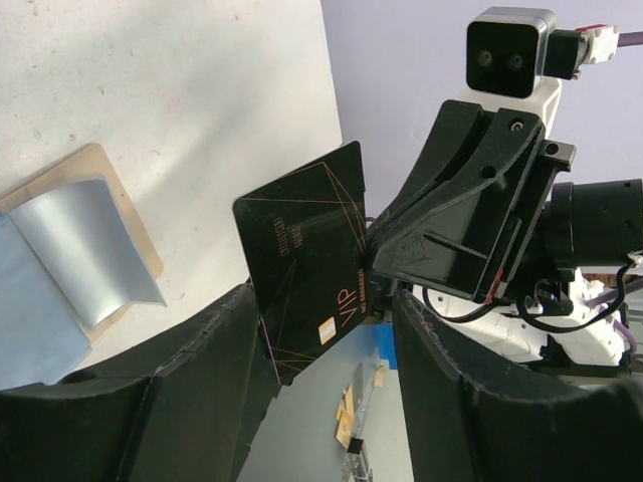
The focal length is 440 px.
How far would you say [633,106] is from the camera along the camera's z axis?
0.574 meters

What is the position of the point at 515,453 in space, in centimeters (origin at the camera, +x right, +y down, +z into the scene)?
(2.3, 2.5, 5.0)

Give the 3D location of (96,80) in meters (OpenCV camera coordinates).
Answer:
(-0.140, -0.100, 0.276)

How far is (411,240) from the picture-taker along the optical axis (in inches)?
7.52

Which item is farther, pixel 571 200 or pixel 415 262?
pixel 571 200

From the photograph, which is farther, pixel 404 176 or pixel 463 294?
pixel 404 176

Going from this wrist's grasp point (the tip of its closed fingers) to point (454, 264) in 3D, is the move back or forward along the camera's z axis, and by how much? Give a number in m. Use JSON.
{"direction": "forward", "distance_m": 0.073}

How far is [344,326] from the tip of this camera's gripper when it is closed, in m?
0.040

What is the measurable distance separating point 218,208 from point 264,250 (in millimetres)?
273

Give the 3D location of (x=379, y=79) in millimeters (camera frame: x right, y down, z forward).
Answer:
(89, -247, 667)

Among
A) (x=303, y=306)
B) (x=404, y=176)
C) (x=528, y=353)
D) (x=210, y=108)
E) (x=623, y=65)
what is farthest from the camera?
(x=404, y=176)

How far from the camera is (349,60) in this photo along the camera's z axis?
2.173ft

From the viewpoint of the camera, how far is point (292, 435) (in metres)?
0.604

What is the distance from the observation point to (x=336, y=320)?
0.179m

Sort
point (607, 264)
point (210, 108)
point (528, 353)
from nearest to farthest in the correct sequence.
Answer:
point (607, 264) → point (210, 108) → point (528, 353)

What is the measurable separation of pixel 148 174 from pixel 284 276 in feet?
0.694

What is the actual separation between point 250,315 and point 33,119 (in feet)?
0.630

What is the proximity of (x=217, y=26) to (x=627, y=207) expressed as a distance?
0.349 metres

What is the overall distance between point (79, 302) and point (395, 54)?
54.6 cm

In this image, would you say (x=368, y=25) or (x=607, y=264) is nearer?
(x=607, y=264)

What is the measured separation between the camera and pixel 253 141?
17.87 inches

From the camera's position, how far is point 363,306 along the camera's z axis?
0.189 metres

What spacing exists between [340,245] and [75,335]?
184mm

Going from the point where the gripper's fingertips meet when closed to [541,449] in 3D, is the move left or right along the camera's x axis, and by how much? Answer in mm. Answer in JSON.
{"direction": "right", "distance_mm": 23}

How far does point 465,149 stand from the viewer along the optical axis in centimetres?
22.6

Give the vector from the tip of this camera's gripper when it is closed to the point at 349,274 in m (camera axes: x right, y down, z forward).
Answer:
(0.011, -0.005, 0.027)

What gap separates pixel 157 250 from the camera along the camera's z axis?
1.097 ft
